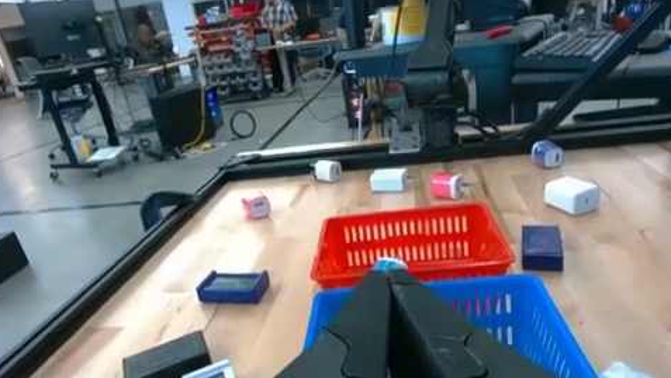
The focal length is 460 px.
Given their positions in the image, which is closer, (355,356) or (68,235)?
(355,356)

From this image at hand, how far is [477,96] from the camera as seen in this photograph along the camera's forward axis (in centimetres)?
101.7

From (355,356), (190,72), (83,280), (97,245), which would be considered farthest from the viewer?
(190,72)

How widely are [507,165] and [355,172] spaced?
23.1cm

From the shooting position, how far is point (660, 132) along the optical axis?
66.7 centimetres

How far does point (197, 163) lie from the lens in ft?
12.457

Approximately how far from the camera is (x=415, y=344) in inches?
2.92

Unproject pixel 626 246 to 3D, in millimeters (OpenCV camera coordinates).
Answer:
(278, 55, 424)

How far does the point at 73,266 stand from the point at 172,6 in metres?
3.260

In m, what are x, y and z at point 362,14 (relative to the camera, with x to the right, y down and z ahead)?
(0.070, -0.453, 1.200)

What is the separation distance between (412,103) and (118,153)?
387.7 cm

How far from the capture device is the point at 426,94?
2.285 feet

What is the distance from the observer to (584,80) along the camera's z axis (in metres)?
0.669

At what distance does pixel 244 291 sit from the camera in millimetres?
427

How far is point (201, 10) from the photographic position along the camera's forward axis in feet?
15.765

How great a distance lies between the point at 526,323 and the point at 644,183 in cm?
36.2

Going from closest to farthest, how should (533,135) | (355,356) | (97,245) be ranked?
1. (355,356)
2. (533,135)
3. (97,245)

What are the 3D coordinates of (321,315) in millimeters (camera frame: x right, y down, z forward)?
(-9, 87, 308)

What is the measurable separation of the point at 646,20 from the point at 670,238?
0.366 meters

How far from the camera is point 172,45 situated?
190.78 inches

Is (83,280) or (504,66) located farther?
(83,280)

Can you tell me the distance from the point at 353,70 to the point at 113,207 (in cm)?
261.9

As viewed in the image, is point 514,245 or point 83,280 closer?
point 514,245
